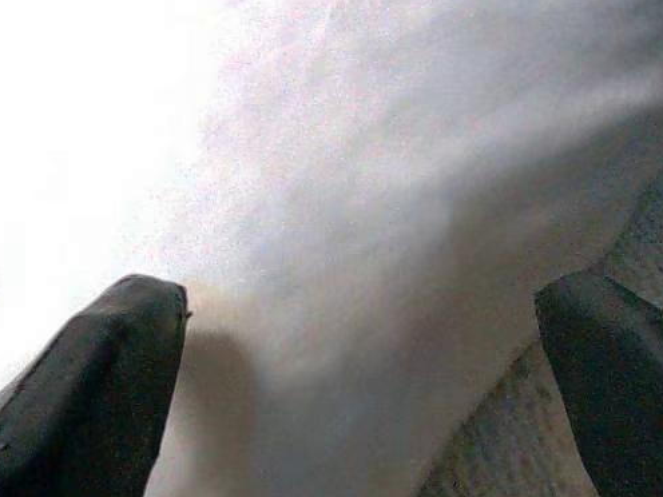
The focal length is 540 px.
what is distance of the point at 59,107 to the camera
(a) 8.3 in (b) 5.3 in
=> (b)
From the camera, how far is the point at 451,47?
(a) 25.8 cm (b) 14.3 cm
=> (b)
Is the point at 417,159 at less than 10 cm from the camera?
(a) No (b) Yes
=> (a)
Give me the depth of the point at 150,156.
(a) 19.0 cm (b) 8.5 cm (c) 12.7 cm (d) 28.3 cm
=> (c)
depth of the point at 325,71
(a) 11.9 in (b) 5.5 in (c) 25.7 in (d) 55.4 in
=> (b)
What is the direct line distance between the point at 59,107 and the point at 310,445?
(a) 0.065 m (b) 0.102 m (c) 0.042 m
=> (b)
